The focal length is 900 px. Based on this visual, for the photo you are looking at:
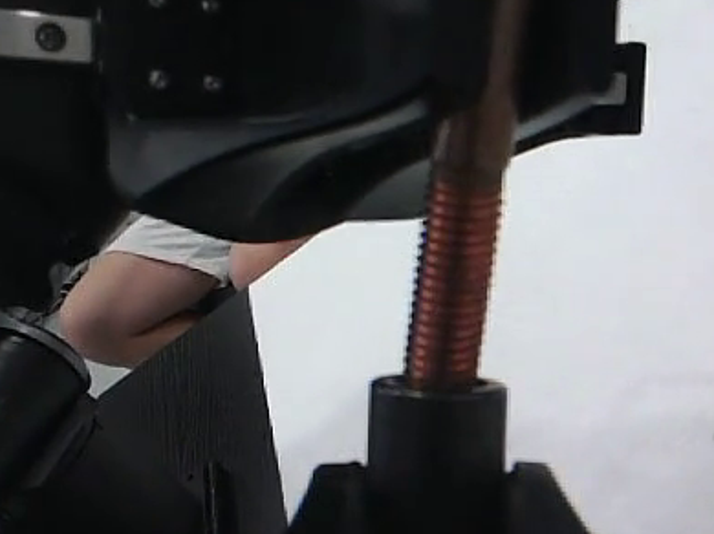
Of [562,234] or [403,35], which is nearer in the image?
[403,35]

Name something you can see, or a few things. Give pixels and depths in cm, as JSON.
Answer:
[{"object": "sleeve", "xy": [436, 501], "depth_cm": 10.3}]

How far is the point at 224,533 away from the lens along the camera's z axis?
51.6 centimetres

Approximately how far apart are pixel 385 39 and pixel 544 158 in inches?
20.86

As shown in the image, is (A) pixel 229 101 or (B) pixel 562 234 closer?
(A) pixel 229 101

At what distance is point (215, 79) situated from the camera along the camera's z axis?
0.375 feet

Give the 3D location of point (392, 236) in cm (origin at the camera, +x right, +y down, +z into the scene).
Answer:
(2.7, -2.2, 66.3)

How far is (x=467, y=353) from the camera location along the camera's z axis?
10.7 cm

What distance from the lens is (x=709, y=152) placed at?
498 millimetres

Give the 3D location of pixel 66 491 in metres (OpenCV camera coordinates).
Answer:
(-0.147, 0.114, 0.472)

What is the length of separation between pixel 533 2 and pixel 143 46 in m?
0.047

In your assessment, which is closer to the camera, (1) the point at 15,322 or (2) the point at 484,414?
(2) the point at 484,414

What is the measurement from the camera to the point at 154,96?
11.3 cm

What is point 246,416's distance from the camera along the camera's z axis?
608 mm

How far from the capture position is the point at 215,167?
0.118 metres

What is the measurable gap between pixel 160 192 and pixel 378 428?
0.045 meters

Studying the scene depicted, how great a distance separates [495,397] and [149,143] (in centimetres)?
5.5

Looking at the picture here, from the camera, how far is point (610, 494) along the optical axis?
37.0cm
